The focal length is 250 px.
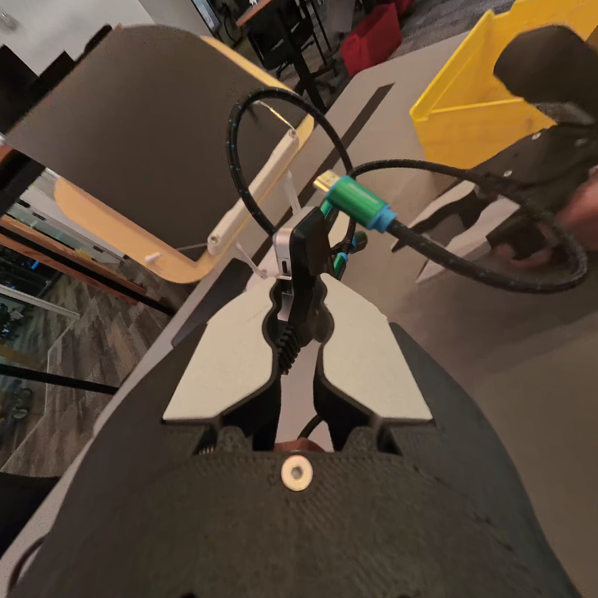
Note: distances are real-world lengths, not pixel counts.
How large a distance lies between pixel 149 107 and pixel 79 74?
187mm

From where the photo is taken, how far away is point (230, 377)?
0.239 ft

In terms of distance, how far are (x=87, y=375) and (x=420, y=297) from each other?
120.58 inches

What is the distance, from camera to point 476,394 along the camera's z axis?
25.2 centimetres

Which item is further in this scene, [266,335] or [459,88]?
[459,88]

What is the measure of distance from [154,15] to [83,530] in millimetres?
6864

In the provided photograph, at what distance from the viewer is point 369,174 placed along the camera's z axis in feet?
1.65

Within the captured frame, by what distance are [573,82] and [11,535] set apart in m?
1.46

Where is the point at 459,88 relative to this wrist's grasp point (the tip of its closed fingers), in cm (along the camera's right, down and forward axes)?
(25.2, -32.0, 25.1)

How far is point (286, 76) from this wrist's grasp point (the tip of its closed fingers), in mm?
4737

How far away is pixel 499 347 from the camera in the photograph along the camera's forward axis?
0.26 m

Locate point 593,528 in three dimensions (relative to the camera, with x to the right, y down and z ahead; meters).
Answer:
(0.212, 0.165, 0.181)

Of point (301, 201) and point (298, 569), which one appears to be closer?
point (298, 569)

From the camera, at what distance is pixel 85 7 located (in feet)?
9.70

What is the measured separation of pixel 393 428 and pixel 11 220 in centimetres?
289.5

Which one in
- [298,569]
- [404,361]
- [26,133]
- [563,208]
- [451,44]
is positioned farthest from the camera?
[451,44]

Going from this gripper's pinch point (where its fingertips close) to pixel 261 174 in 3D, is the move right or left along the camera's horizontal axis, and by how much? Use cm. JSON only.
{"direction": "left", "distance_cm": 5.1}

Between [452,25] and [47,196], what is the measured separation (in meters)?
4.28

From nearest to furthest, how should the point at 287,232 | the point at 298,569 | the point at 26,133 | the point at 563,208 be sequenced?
1. the point at 298,569
2. the point at 287,232
3. the point at 563,208
4. the point at 26,133

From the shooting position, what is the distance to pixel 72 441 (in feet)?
6.40

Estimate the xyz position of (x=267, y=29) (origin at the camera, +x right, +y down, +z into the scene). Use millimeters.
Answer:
(-290, -2473, 2305)

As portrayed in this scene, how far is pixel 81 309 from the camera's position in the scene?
11.554ft

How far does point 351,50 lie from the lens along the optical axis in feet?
7.15

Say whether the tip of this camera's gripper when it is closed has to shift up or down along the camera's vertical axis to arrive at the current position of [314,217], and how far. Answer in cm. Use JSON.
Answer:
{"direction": "up", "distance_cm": 3.3}

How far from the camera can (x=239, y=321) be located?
3.70 inches

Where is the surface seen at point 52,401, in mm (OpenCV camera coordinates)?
(-2473, 1028, 2520)
